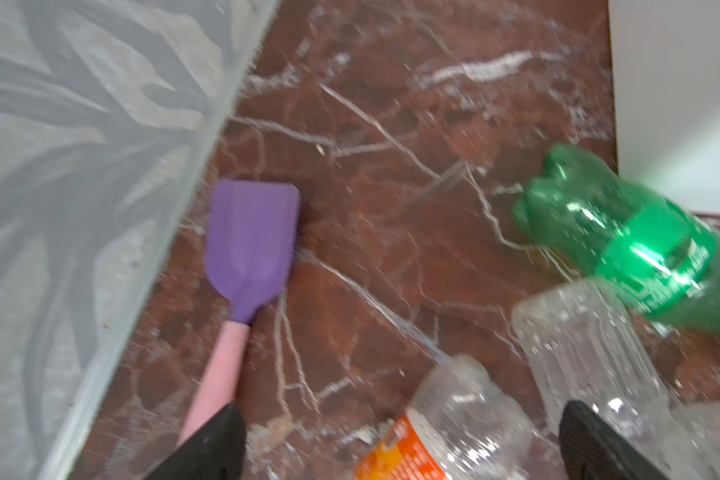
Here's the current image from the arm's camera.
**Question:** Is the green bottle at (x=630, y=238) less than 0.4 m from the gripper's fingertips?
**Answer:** Yep.

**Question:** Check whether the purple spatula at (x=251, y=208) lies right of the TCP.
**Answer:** Nope.

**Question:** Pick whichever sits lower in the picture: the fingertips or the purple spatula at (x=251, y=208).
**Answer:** The fingertips.

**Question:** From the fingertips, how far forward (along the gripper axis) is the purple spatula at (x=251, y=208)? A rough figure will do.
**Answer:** ~7 in.

